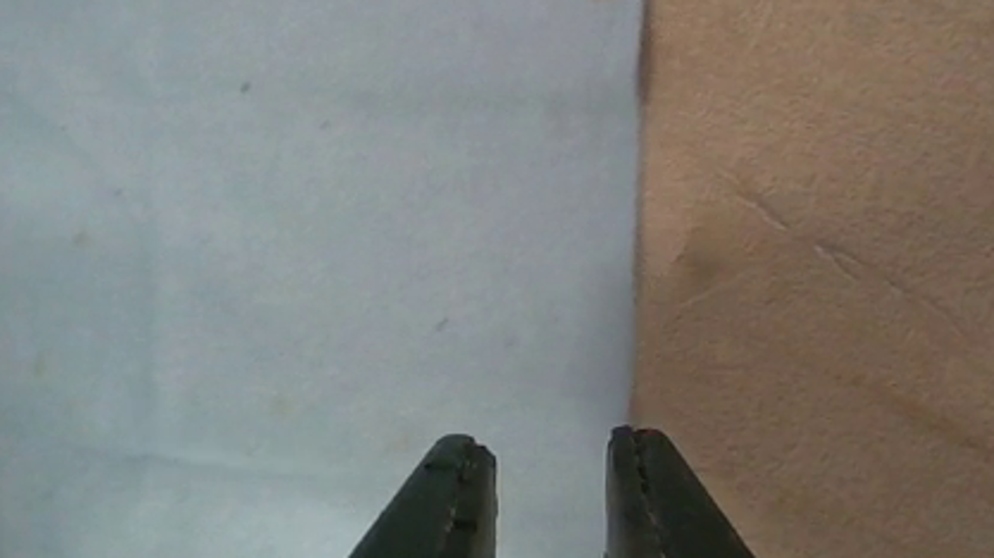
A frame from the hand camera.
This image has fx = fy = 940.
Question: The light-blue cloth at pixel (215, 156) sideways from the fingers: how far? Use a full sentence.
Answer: With respect to the gripper tips, the lateral displacement of the light-blue cloth is 0.048 m left.

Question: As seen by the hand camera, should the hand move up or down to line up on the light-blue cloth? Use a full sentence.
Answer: To point right at the light-blue cloth, the image-frame shift for the gripper is up.

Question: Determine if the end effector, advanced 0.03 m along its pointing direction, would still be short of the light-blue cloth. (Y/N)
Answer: Y

